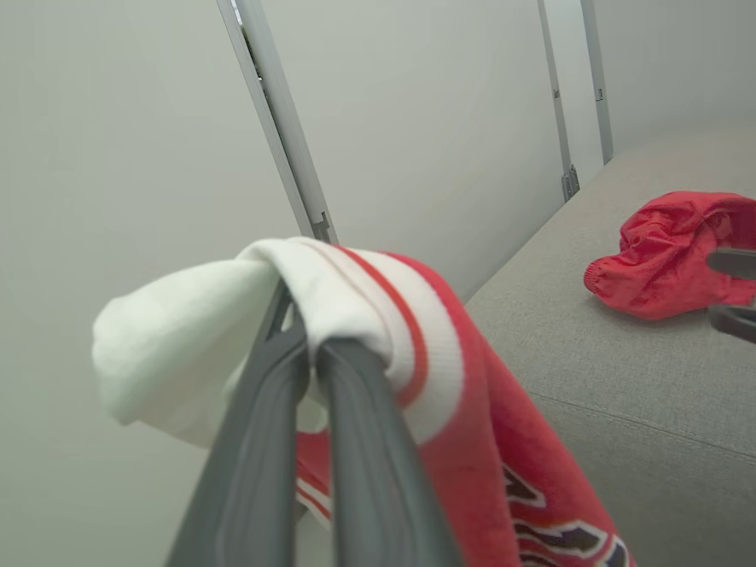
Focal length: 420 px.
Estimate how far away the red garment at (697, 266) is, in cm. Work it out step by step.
Real size: about 11.9 cm
Edges: (685, 191), (705, 307)
Apparent size = sqrt((705 - 685)^2 + (307 - 191)^2) = 118 px
Depth = focal length * real size / apparent size = 420 * 11.9 / 118 = 42.4 cm
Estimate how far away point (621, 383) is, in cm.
39.6
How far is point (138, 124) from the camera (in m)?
0.558
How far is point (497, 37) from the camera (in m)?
1.155
